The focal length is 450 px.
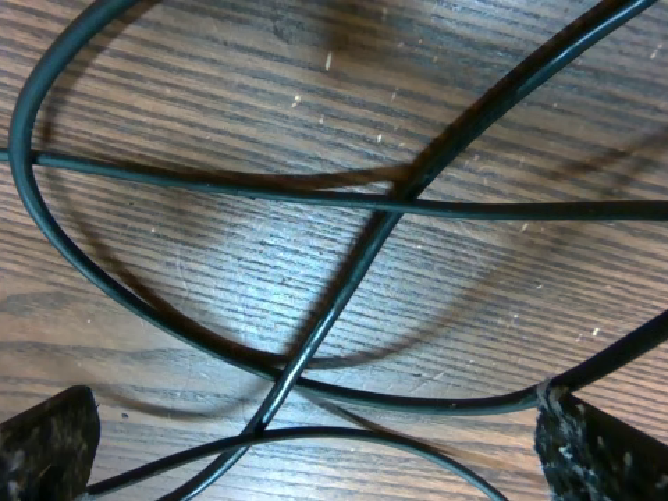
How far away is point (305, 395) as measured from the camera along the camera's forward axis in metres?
0.141

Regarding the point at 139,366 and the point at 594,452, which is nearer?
the point at 594,452

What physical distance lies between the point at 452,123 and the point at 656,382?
3.78 inches

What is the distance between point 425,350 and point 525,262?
3.7 centimetres

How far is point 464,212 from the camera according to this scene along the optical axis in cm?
9.6

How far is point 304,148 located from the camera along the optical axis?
105mm

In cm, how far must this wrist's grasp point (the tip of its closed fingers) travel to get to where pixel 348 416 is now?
5.3

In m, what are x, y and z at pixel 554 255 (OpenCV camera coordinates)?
(0.054, 0.001, 0.113)

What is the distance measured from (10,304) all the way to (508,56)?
0.493 feet

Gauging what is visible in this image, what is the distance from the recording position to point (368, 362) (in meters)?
0.133

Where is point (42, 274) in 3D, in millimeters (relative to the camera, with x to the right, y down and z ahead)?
(-84, 7, 127)

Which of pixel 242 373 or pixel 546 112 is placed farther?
pixel 242 373

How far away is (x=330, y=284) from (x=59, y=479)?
72 millimetres

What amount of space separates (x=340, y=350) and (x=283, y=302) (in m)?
0.022

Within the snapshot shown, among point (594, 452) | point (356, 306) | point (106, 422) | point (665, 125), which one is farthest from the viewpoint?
point (106, 422)

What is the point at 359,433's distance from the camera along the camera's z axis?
5.58 inches

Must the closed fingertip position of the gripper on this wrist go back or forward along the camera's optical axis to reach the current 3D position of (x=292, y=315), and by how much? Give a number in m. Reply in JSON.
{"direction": "forward", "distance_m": 0.032}

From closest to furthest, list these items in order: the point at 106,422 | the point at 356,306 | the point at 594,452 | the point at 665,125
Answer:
the point at 594,452 < the point at 665,125 < the point at 356,306 < the point at 106,422

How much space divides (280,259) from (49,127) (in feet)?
0.212

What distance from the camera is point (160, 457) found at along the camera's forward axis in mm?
161

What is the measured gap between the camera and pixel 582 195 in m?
0.105

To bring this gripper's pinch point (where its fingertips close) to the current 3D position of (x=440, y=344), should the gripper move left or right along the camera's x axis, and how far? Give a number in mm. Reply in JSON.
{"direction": "right", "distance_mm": 34}

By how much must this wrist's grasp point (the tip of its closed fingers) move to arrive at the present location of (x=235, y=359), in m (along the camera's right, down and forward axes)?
(-0.025, -0.002, 0.038)

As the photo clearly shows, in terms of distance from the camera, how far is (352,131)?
10.2 cm

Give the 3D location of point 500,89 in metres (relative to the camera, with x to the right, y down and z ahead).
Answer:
(0.035, -0.034, 0.096)

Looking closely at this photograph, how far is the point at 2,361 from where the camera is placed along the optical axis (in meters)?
0.144

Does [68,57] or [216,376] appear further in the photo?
[216,376]
